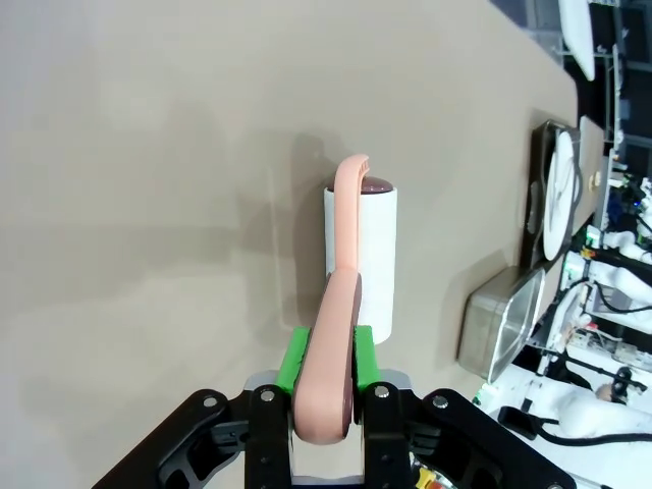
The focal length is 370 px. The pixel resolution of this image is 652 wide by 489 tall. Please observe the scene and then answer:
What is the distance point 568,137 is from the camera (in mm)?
608

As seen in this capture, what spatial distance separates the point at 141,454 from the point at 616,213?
4597mm

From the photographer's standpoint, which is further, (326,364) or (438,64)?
(438,64)

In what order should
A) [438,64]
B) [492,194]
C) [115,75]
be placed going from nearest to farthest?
[115,75] → [438,64] → [492,194]

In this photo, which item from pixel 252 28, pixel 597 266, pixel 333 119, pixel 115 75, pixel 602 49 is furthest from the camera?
pixel 602 49

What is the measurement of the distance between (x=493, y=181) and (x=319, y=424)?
0.401 meters

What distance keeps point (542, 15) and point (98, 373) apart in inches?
158.26

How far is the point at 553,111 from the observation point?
0.582 m

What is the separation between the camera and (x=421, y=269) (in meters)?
0.338

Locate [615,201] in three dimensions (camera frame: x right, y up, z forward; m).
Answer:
(3.265, 0.552, 3.214)

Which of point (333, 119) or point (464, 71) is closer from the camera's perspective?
point (333, 119)

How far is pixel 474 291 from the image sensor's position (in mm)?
445

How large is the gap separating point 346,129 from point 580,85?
4.603m

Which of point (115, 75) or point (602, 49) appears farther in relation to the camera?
point (602, 49)

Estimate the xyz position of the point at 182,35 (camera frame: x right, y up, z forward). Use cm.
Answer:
(-6.8, 10.3, 14.8)

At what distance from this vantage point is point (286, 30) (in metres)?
0.185

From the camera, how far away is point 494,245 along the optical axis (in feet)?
1.524

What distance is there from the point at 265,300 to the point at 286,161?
8.3 cm

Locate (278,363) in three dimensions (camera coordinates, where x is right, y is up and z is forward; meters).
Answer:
(-0.031, -0.076, 0.240)

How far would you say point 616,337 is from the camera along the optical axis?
3.376 m

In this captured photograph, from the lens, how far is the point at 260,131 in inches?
7.57

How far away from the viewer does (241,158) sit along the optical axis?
0.619 ft

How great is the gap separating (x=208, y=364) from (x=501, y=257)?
17.30 inches
